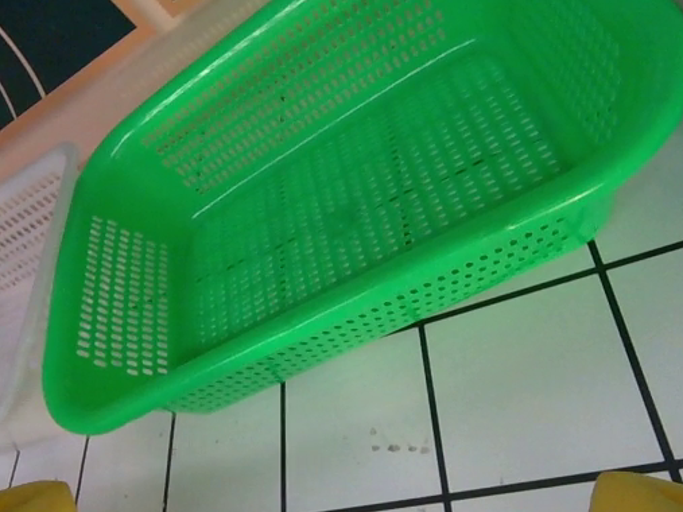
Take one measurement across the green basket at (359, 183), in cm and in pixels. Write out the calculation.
True size ~ 37.4 cm
Edge pixels: (55, 284), (679, 10)
Size in the image = sqrt((679 - 55)**2 + (284 - 10)**2) = 682 px
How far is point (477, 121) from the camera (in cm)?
34.9
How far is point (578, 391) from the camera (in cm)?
25.4
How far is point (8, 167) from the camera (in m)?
0.595
